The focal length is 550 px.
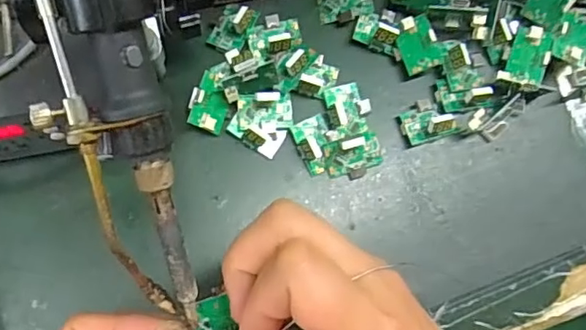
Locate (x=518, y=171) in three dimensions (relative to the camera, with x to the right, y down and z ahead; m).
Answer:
(0.127, 0.005, 0.327)

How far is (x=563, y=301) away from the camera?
31.4 cm

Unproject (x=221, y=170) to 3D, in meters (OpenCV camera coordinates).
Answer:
(-0.041, 0.003, 0.312)

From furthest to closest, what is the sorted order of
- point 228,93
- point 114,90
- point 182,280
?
point 228,93 > point 182,280 > point 114,90

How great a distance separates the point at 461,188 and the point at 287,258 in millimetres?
178

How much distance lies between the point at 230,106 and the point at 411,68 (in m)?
0.104

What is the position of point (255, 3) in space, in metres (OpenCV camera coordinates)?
(-0.022, -0.093, 0.327)

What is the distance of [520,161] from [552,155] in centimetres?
1.8

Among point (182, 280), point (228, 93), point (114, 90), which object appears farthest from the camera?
point (228, 93)

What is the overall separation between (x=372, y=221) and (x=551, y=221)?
0.101 m

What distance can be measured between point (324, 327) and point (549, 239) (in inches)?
7.85

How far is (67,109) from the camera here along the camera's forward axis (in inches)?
6.52

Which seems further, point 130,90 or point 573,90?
point 573,90

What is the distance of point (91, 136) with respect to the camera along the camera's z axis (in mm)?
167

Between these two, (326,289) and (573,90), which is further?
(573,90)

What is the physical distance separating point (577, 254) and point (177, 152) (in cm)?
22.9

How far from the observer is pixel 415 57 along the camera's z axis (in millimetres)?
322

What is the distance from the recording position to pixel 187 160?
0.309m

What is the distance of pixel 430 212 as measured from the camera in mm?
319

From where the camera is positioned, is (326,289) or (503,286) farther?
(503,286)

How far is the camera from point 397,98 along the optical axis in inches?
12.88

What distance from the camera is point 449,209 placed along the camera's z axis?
320mm

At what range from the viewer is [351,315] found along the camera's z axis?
0.174 m
